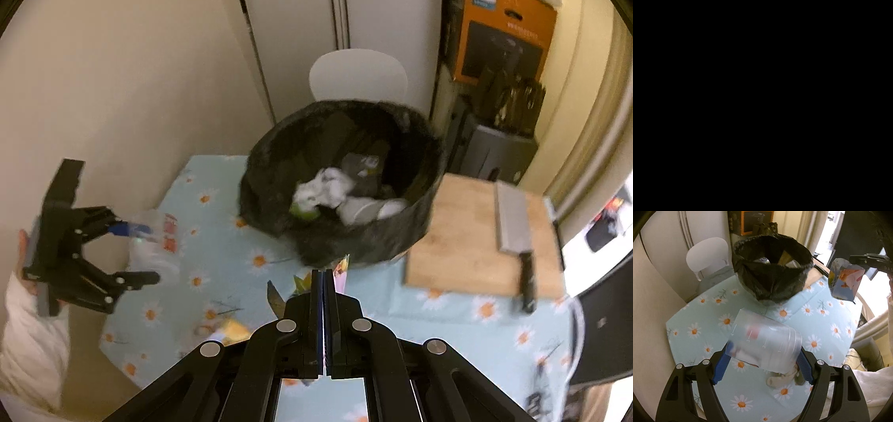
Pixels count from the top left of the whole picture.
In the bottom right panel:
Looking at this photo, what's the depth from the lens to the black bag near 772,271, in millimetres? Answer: Approximately 189 mm.
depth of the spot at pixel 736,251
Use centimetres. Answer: Approximately 25 cm.
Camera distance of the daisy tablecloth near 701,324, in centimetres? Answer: Approximately 31 cm.
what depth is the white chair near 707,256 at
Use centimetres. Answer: Approximately 69 cm.
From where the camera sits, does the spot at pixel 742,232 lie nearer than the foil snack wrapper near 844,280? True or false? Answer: False.
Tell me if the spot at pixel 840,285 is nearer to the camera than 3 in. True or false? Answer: False.
